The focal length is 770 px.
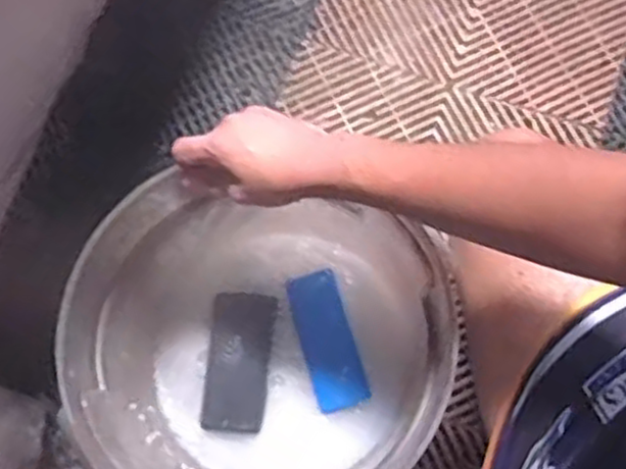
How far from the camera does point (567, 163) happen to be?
1.473 feet

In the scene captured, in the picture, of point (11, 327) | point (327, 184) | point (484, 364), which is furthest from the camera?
point (11, 327)

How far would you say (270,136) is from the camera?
1.966ft

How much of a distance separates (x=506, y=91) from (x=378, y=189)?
0.466 m

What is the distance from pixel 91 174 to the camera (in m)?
0.955

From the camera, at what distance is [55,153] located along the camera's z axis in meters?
0.945

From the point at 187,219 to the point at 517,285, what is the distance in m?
0.308

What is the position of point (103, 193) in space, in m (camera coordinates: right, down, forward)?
(-0.258, -0.051, 0.958)

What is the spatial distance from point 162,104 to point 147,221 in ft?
1.131

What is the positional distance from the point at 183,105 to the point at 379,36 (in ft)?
0.867

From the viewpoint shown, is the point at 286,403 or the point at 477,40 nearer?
the point at 286,403

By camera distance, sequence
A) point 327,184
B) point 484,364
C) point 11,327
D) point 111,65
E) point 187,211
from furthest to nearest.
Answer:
1. point 111,65
2. point 11,327
3. point 187,211
4. point 484,364
5. point 327,184

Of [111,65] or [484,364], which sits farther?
[111,65]

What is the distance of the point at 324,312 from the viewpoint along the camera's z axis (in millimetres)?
794

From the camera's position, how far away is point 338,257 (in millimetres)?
803

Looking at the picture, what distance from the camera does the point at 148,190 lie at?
652mm

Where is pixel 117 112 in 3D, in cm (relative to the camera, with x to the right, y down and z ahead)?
(-24.4, -15.3, 97.0)

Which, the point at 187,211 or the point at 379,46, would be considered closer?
the point at 187,211

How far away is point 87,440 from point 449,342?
29.4 centimetres

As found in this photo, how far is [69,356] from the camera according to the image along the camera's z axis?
0.623 m

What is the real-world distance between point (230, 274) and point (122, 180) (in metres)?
0.228

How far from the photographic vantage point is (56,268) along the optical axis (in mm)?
933

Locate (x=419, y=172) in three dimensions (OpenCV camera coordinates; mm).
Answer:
(73, -42, 522)
